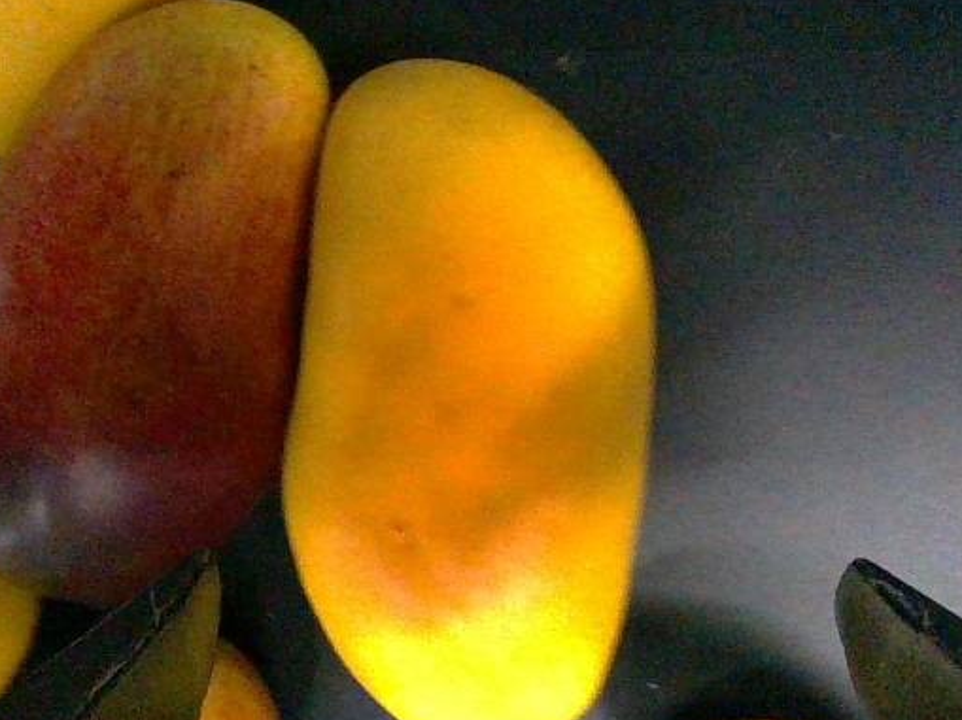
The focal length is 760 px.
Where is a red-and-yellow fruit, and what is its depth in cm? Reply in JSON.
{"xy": [135, 291], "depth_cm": 12.0}
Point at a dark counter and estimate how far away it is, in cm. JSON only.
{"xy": [845, 233], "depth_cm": 14.6}
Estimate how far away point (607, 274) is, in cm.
11.7
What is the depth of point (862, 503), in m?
0.151
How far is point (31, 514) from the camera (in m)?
0.128
